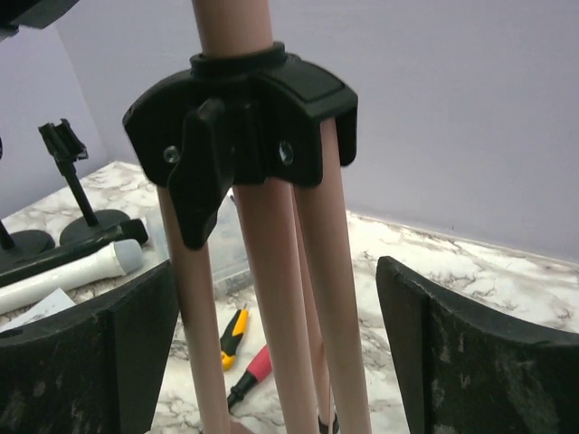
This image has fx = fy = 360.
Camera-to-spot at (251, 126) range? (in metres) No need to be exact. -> Close to 0.09 m.
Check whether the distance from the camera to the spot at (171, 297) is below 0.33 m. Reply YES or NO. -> YES
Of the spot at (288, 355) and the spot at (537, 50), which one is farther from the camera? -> The more distant is the spot at (537, 50).
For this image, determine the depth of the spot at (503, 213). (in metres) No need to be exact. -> I'd say 0.50 m.
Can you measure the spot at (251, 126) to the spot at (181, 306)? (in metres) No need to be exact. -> ~0.08 m
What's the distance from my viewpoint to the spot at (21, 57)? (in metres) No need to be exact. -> 0.67 m from the camera.
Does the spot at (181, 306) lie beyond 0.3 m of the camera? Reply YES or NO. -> NO
